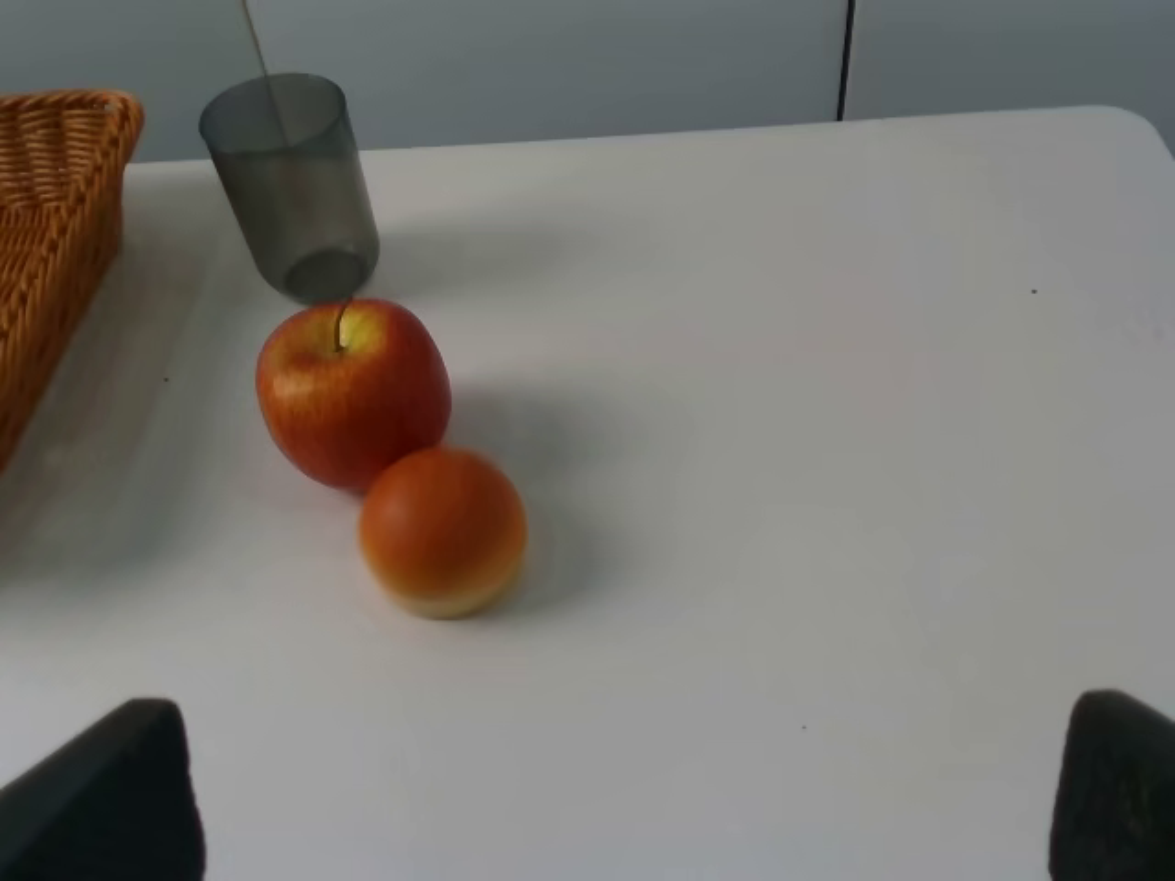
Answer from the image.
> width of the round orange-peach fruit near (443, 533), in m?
0.063 m
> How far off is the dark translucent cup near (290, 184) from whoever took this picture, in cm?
51.9 cm
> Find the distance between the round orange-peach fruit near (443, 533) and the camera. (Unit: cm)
40.9 cm
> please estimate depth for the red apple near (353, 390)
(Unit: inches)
17.1 in
